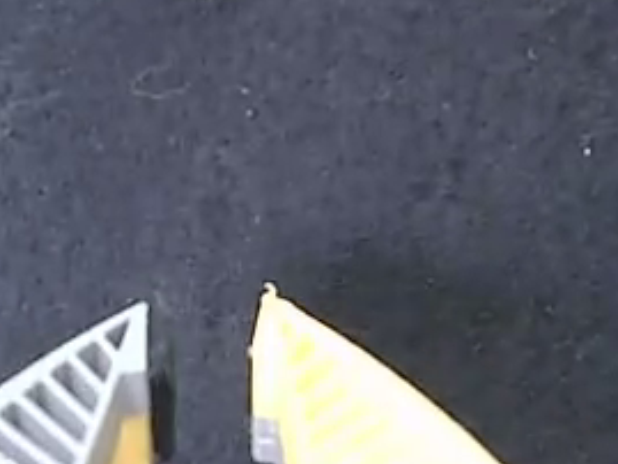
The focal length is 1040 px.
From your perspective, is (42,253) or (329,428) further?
(42,253)

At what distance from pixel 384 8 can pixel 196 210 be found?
37 mm

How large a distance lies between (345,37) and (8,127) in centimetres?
4.8

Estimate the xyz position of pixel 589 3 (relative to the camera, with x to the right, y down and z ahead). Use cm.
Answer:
(3.5, -2.9, 13.5)

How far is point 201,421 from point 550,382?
0.05 meters

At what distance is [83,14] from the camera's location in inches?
5.47

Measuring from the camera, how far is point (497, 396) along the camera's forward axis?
139 millimetres

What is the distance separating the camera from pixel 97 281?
0.14 m

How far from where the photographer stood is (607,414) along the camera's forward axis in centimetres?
13.8

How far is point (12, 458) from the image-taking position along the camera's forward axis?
0.10 metres

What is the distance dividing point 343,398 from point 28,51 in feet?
0.22

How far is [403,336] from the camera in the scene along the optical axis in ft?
0.46

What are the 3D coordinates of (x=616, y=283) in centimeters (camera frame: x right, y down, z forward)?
(3.9, 0.6, 13.7)

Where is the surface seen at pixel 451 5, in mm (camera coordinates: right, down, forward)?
(18, -29, 136)

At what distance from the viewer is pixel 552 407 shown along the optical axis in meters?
0.14

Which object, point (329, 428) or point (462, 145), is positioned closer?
point (329, 428)

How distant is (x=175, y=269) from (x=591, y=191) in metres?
0.06

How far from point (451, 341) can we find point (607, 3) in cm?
4.7

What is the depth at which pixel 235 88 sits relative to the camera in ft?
0.45

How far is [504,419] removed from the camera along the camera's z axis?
0.14m

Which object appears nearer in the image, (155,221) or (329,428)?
(329,428)
